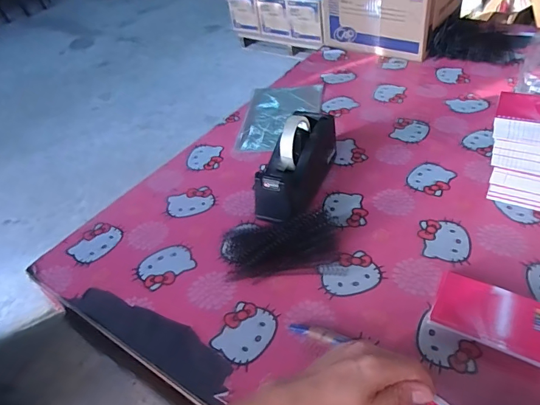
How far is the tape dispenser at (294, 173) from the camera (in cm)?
66.9
